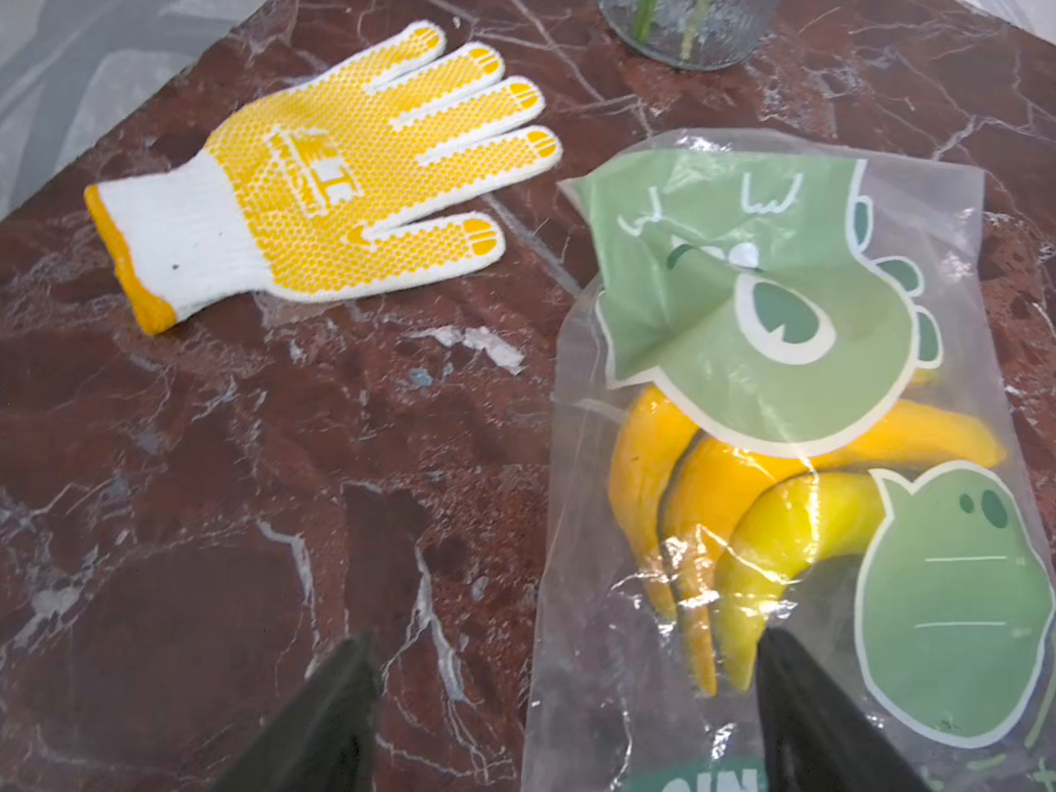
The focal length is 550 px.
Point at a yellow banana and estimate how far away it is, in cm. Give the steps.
Position in the image: (814, 518)
Edges: (717, 635), (852, 474)
Apparent size = √((852 - 717)² + (635 - 474)²) = 210 px
True size ≈ 8.0 cm
Distance from the camera = focal length · true size / apparent size = 550 · 8.0 / 210 = 21.0 cm
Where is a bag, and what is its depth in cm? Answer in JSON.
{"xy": [787, 469], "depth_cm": 21.4}
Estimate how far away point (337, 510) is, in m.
0.226
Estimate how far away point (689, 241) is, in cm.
23.8
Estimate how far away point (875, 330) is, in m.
0.234
